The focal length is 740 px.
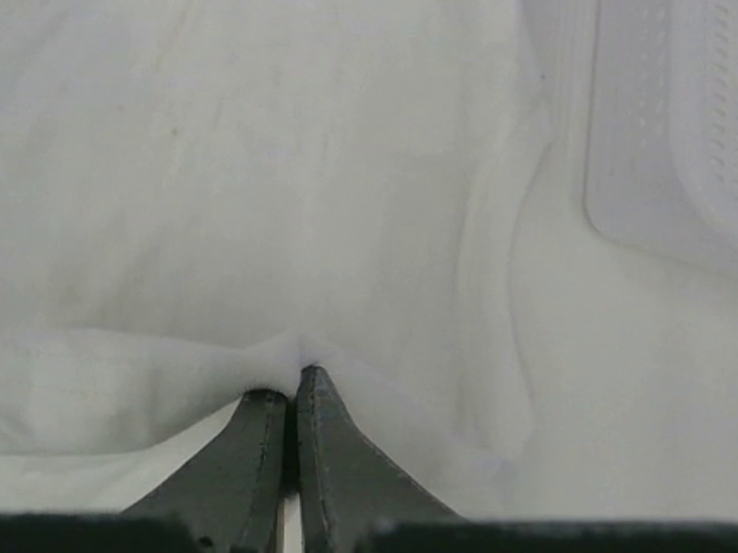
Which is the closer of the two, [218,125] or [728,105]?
[218,125]

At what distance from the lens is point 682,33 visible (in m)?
0.28

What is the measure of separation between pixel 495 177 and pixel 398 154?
0.164ft

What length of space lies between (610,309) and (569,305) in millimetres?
24

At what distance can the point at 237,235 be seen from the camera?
0.990 feet

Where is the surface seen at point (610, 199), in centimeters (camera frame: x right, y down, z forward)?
(10.7, -3.4, 34.3)

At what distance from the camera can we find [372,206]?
32.9cm

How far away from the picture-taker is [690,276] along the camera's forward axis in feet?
1.28

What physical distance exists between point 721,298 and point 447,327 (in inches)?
6.31

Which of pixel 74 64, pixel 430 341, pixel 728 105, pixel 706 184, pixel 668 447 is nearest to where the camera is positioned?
pixel 706 184

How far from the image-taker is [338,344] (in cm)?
30.9

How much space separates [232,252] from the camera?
0.30 meters

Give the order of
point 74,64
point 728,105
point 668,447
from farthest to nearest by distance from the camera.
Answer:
1. point 728,105
2. point 668,447
3. point 74,64

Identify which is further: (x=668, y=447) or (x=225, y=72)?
(x=668, y=447)

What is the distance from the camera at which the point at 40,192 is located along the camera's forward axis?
27.5cm

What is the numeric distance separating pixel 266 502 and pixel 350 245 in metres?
0.24

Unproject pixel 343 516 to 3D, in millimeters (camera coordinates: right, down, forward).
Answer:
(-3, 24, 74)

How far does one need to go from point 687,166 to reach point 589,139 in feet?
0.40

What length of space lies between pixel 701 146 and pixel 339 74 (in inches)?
5.99

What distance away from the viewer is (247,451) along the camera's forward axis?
0.313ft

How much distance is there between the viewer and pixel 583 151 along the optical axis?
1.250 feet

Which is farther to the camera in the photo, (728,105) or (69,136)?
(728,105)

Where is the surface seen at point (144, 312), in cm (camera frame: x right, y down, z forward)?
(-8.7, 1.4, 28.1)
